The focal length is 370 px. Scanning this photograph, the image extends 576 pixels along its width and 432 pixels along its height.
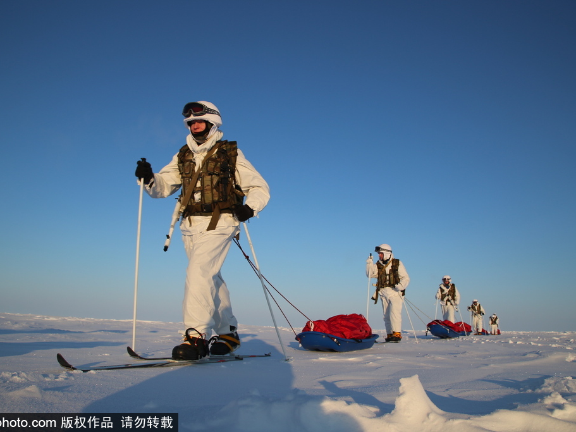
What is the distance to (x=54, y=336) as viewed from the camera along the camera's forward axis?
6177 mm

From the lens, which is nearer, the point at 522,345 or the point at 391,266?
the point at 522,345

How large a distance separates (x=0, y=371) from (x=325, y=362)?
2.89m

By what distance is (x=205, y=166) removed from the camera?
444 cm

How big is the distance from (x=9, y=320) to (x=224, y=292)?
757 cm

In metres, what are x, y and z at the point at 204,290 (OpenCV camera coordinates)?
(-0.89, 0.79, 3.98)

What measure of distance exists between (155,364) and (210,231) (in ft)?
5.12

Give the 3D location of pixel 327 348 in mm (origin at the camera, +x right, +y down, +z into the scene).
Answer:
(631, 2094, 5912)

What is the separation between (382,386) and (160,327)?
31.8 ft

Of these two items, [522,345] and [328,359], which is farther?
[522,345]

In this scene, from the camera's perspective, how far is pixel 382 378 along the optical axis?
293 centimetres

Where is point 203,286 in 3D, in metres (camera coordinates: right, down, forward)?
(-0.91, 0.75, 3.99)

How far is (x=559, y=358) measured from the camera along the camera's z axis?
4495 mm

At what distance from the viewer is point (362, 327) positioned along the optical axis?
21.3 feet

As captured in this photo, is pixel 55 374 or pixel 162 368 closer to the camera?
pixel 55 374

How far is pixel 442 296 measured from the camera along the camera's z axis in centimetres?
1666

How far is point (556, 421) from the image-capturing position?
1478mm

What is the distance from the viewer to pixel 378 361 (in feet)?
13.8

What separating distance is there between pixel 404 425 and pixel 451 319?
55.3ft

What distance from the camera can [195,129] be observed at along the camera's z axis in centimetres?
475

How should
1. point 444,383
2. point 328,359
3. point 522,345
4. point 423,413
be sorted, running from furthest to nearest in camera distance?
point 522,345 > point 328,359 > point 444,383 > point 423,413

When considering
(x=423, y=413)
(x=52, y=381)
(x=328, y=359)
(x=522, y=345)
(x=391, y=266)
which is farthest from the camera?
(x=391, y=266)

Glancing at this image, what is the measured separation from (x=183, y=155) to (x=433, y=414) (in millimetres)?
4140
